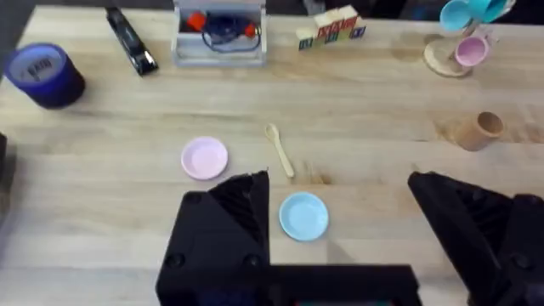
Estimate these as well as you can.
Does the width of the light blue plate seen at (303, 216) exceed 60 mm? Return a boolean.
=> true
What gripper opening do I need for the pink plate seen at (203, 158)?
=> That'd be about 77 mm.
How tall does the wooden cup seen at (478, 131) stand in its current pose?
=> It's 59 mm tall.
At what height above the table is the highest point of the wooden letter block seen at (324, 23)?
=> It reaches 59 mm.
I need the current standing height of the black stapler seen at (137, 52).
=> Its top is 58 mm up.
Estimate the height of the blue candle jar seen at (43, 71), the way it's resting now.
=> It's 73 mm tall.
